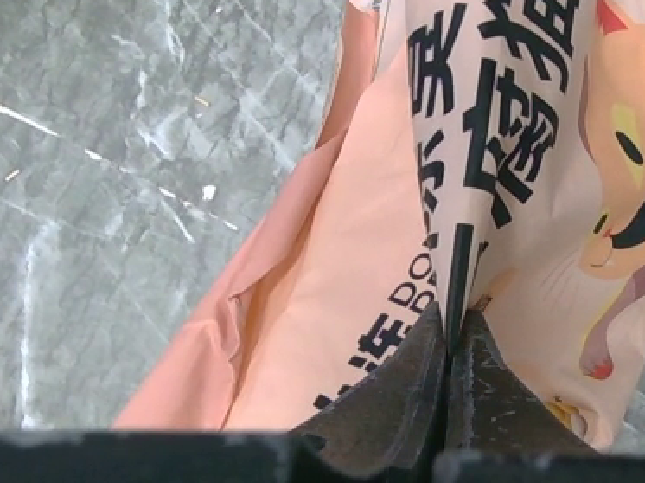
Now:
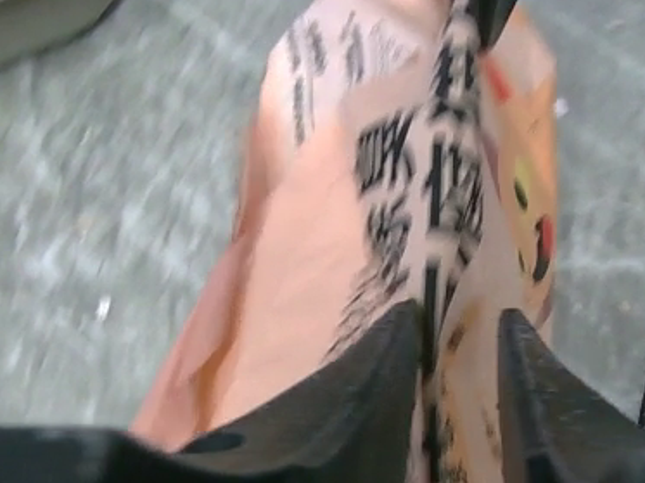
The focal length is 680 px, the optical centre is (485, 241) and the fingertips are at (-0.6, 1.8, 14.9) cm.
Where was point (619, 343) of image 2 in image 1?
out of view
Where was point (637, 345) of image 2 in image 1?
out of view
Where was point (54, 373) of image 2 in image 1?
[151, 248]
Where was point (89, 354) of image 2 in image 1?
[188, 235]
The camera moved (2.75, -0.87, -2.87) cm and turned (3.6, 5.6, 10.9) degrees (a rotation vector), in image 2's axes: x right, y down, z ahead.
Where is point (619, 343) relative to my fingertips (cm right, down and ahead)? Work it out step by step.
Match in image 1: out of view, so can't triangulate
Depth by eye ~ 32.4 cm
Right of the camera = (x - centre x) * depth / focal length = (619 - 485) * 32.4 / 680 = 6.4 cm
Down from the camera = (y - centre y) * depth / focal length = (343 - 241) * 32.4 / 680 = 4.9 cm
Offset = (right, down, depth) - fingertips = (6.4, 4.9, 32.4) - (-0.6, 1.8, 14.9) = (7.0, 3.1, 17.5) cm
Would closing now pinch that exact spot? no
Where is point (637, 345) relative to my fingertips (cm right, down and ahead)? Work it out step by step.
Match in image 1: out of view, so can't triangulate
Depth by eye ~ 32.4 cm
Right of the camera = (x - centre x) * depth / focal length = (637 - 485) * 32.4 / 680 = 7.2 cm
Down from the camera = (y - centre y) * depth / focal length = (345 - 241) * 32.4 / 680 = 5.0 cm
Offset = (right, down, depth) - fingertips = (7.2, 5.0, 32.4) - (-0.6, 1.8, 14.9) = (7.8, 3.2, 17.5) cm
Would closing now pinch that exact spot? no
